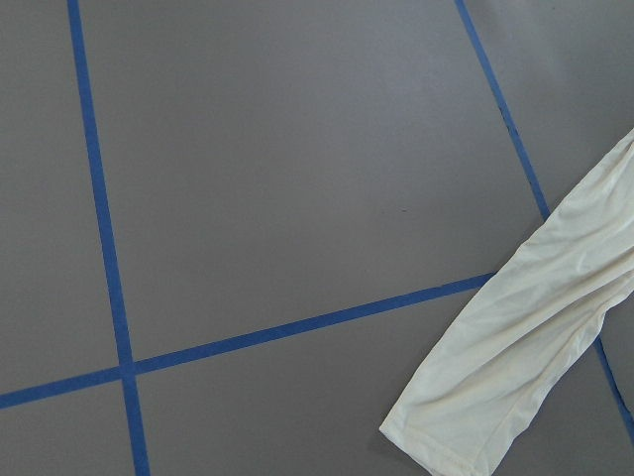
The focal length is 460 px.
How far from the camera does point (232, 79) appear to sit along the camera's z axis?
436 millimetres

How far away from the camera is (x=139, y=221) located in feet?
1.255

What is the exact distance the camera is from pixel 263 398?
35.9 centimetres

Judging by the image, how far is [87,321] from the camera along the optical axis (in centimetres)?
35.4

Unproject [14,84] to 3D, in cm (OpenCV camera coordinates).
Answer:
(-26.4, -13.6, 39.9)

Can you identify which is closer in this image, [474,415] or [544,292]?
[474,415]

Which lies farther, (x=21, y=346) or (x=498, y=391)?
(x=498, y=391)

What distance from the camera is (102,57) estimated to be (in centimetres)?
42.0

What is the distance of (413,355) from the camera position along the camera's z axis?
38.9 cm

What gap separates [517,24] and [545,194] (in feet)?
0.681

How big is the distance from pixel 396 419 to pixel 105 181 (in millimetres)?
308

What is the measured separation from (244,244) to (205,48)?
0.199 metres

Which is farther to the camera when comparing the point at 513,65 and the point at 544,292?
the point at 513,65

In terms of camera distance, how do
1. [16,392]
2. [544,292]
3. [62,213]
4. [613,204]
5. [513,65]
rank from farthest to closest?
[513,65], [613,204], [544,292], [62,213], [16,392]

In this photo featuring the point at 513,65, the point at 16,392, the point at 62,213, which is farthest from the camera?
the point at 513,65

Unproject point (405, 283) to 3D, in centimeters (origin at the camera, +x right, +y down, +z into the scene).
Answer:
(7.8, 3.7, 40.7)

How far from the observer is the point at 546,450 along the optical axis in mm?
384

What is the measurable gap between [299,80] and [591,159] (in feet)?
1.030

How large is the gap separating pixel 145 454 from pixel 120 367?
6.6 cm

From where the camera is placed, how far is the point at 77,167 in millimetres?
387

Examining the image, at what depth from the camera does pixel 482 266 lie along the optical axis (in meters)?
0.424

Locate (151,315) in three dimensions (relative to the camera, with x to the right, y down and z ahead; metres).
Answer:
(-0.131, 0.059, 0.363)

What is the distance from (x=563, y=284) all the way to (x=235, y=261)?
299 millimetres
